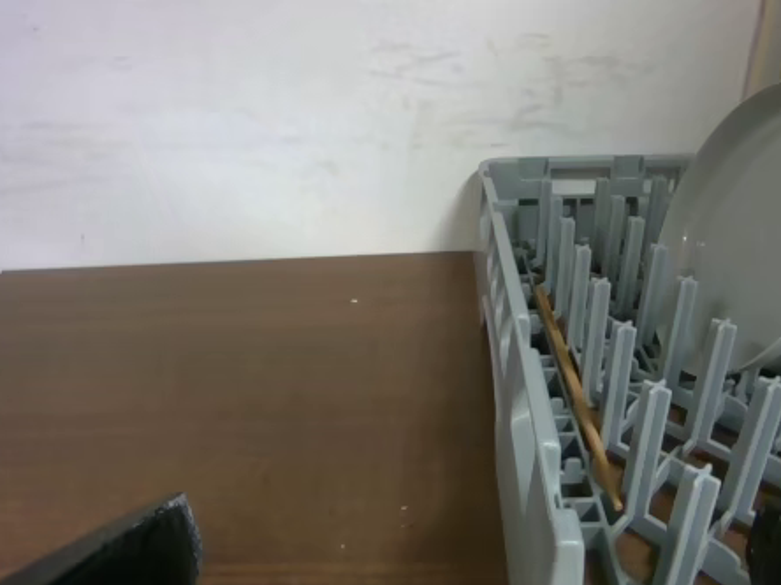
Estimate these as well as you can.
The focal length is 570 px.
The lateral correction needed for the chopsticks at <574, 389> is to the right.
Along the camera's viewing axis, the chopsticks at <574, 389> is 37.0cm out.
